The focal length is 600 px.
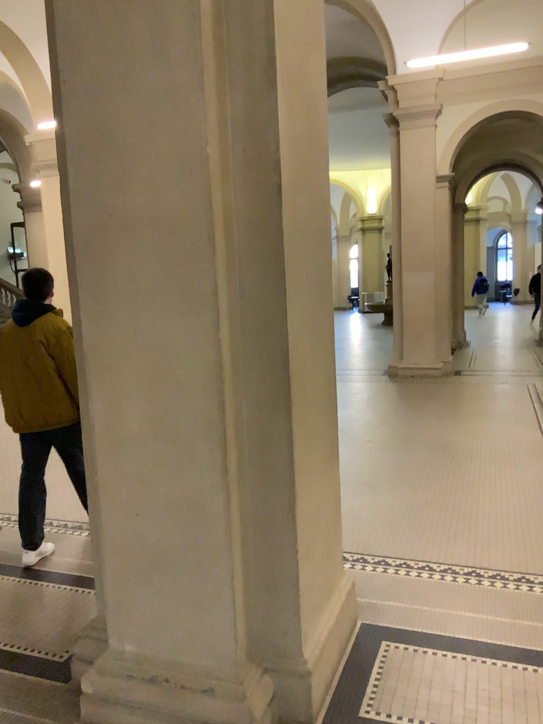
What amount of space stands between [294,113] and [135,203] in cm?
70

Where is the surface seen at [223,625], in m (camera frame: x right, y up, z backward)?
(-0.16, -0.95, -2.10)

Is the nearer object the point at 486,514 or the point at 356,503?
the point at 486,514

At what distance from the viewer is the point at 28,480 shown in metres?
3.64

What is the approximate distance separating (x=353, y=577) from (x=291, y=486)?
129 centimetres

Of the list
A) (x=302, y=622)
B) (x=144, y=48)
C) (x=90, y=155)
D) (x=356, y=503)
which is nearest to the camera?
(x=144, y=48)

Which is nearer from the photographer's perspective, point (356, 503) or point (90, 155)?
point (90, 155)

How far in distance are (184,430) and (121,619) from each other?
0.81 metres

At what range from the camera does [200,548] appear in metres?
2.09

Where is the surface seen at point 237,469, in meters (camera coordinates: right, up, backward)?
(-0.12, -0.41, -2.11)

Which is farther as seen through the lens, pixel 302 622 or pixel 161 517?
pixel 302 622

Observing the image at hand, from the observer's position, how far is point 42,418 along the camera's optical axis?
142 inches

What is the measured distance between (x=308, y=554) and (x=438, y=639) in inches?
31.5

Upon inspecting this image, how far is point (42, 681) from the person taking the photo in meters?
2.47

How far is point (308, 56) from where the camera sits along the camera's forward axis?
7.60ft

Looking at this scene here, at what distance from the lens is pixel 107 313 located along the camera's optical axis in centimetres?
209

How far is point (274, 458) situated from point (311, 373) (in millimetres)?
411

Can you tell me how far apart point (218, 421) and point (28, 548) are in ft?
7.56

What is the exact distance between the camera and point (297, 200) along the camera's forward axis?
7.41 feet

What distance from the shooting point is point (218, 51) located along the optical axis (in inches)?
77.6

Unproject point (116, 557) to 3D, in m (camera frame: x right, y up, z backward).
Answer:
(-0.57, -0.76, -2.23)

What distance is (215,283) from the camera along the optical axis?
6.61 feet

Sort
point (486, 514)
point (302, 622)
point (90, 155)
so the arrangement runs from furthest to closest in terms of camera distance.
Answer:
1. point (486, 514)
2. point (302, 622)
3. point (90, 155)
